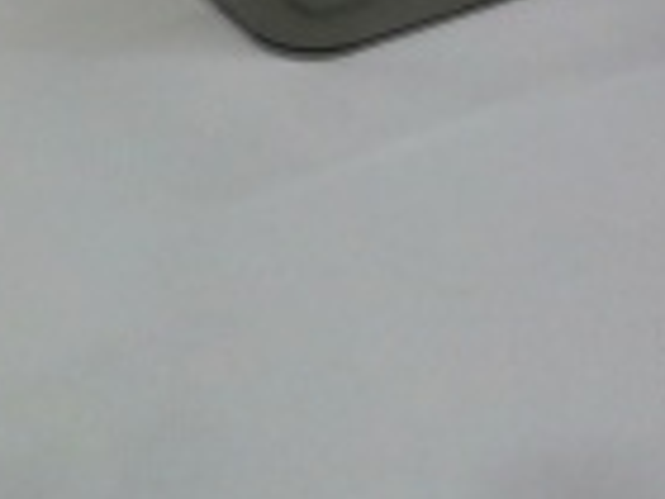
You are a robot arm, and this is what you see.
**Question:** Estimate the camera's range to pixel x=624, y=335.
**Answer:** The estimated depth of pixel x=624, y=335 from the camera is 22.2 cm.

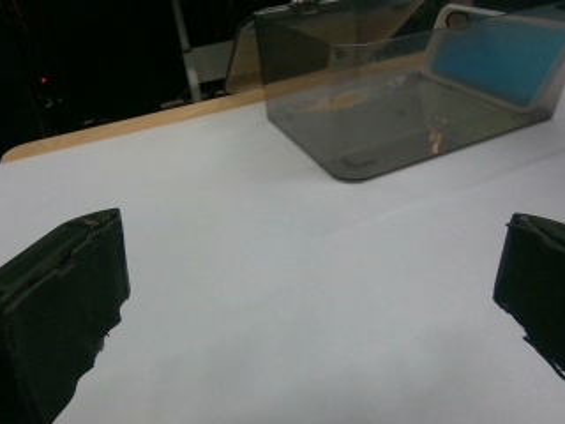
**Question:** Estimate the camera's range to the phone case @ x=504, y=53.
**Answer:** The estimated depth of the phone case @ x=504, y=53 from the camera is 27.6 cm.

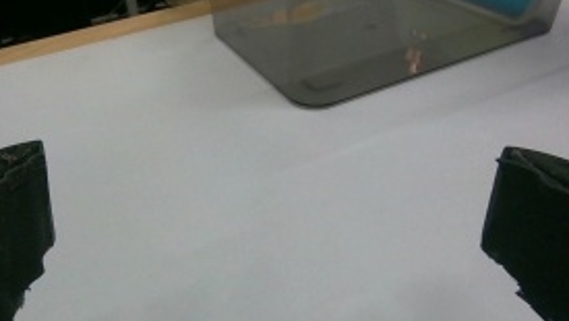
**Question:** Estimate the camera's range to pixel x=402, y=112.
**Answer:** The estimated depth of pixel x=402, y=112 from the camera is 28.6 cm.

